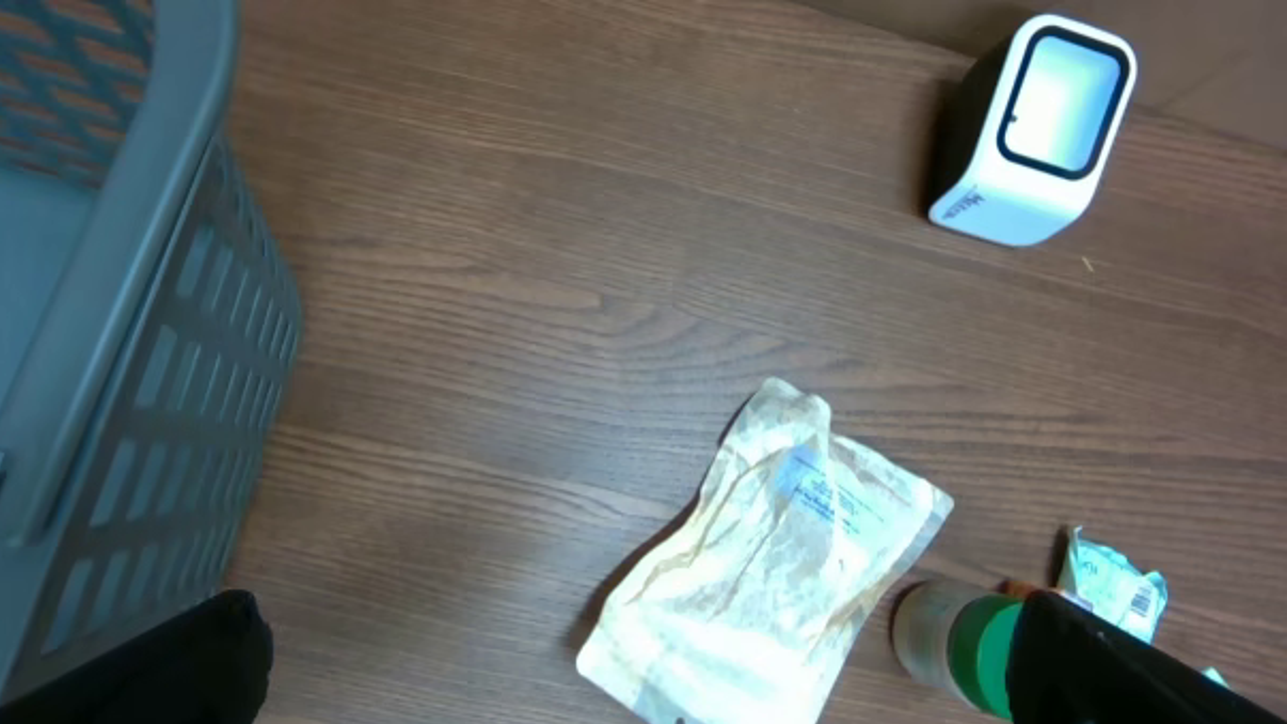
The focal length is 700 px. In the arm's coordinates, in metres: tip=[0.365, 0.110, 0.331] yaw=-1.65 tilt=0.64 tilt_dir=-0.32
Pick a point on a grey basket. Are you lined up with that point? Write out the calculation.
Grey basket: pixel (69, 321)
Going straight down, the gripper lands at: (510, 527)
Gap right in the picture ≈ -0.110 m
Gap up in the picture ≈ 0.056 m
Picture right, in the arm's axes = (cos(yaw), sin(yaw)) = (cos(-1.65), sin(-1.65)) = (-0.079, -0.997)
Picture up, in the arm's axes = (-sin(yaw), cos(yaw)) = (0.997, -0.079)
Move = gap right × picture right + gap up × picture up = -0.110 × (-0.079, -0.997) + 0.056 × (0.997, -0.079) = (0.065, 0.105) m
New position = tip + move = (0.365, 0.110) + (0.065, 0.105) = (0.430, 0.215) m
Distance to move = √(0.065² + 0.105²) = 0.123 m
Lined up (within 0.02 m)? 0.123 ≥ 0.02, so no
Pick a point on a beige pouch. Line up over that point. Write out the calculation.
Beige pouch: pixel (767, 567)
Going straight down, the gripper lands at: (510, 527)
Gap right in the picture ≈ 0.154 m
Gap up in the picture ≈ -0.023 m
Picture right, in the arm's axes = (cos(yaw), sin(yaw)) = (cos(-1.65), sin(-1.65)) = (-0.079, -0.997)
Picture up, in the arm's axes = (-sin(yaw), cos(yaw)) = (0.997, -0.079)
Move = gap right × picture right + gap up × picture up = 0.154 × (-0.079, -0.997) + (-0.023) × (0.997, -0.079) = (-0.035, -0.152) m
New position = tip + move = (0.365, 0.110) + (-0.035, -0.152) = (0.330, -0.042) m
Distance to move = √((-0.035)² + (-0.152)²) = 0.156 m
Already lined up (within 0.02 m)? 0.156 ≥ 0.02, so no
